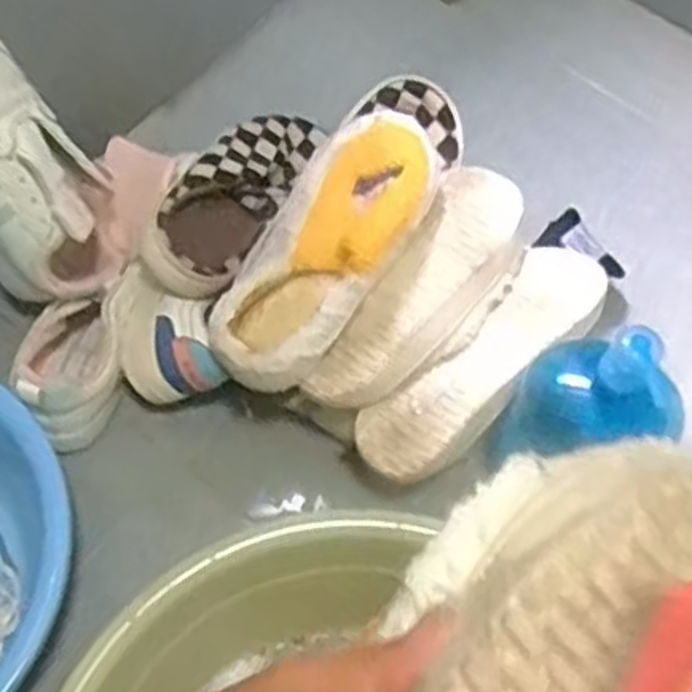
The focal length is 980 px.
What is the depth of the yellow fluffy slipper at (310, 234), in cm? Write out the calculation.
Edges: (413, 118), (238, 382)
Real size parallel to the image plane ~ 24.4 cm
Size in the image = sqrt((413 - 238)**2 + (382 - 118)**2) = 317 px
Depth = focal length * real size / size in the image = 980 * 24.4 / 317 = 75.4 cm
